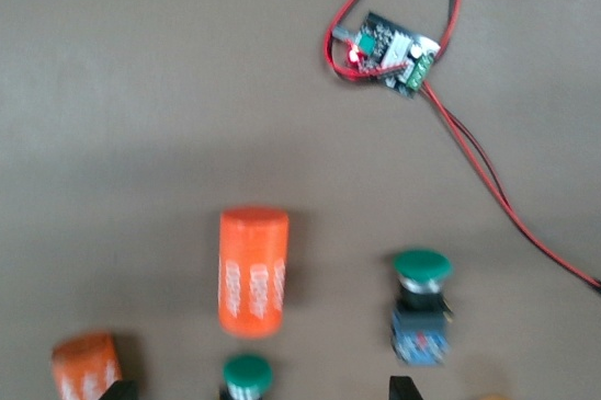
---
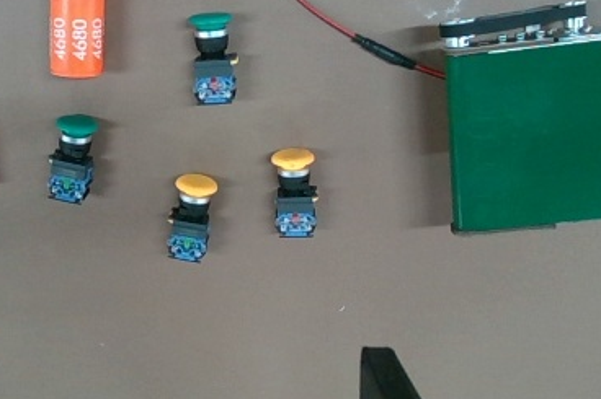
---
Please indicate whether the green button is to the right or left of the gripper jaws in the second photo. Left
